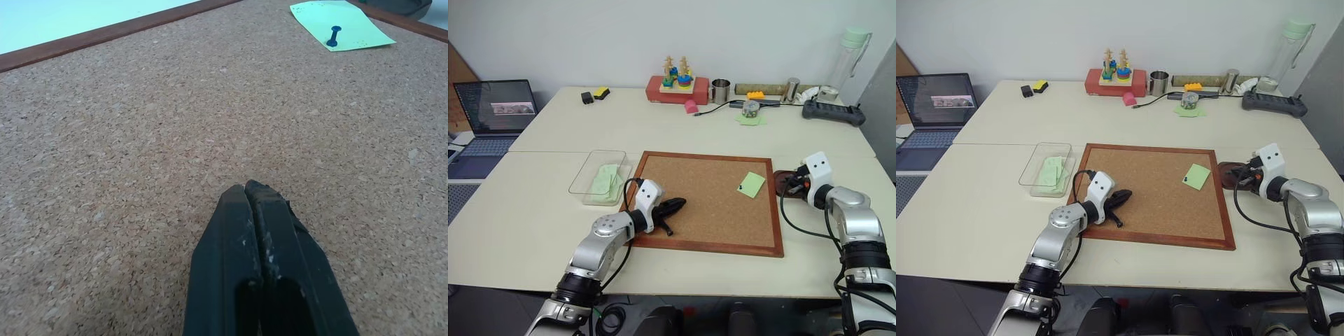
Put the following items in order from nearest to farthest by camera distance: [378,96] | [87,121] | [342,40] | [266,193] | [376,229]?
[266,193], [376,229], [87,121], [378,96], [342,40]

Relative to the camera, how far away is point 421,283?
95mm

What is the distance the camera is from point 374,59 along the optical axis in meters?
0.195

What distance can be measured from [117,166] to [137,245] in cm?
3.8

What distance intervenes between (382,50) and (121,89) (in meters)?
0.189

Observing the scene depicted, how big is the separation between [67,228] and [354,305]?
0.102m

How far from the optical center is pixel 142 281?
89 mm

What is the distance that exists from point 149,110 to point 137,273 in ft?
0.275

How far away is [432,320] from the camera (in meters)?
0.088

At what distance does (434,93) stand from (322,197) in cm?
12.2

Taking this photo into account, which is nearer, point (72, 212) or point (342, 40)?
point (72, 212)

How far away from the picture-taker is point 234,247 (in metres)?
0.062

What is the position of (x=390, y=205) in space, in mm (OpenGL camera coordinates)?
(70, -15, -115)

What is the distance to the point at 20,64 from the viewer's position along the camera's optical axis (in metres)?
0.164

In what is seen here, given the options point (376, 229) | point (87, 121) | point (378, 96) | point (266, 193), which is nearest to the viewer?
point (266, 193)

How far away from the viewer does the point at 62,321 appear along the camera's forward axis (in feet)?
0.259

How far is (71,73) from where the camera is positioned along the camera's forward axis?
0.162 meters

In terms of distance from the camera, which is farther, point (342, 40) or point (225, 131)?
point (342, 40)

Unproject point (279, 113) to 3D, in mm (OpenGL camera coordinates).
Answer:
(30, 30, -148)

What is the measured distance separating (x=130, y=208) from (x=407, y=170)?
4.88 inches

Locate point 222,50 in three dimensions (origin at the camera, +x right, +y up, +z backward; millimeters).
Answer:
(-1, 83, -190)

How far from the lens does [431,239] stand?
0.348ft

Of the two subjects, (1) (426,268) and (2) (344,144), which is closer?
(1) (426,268)
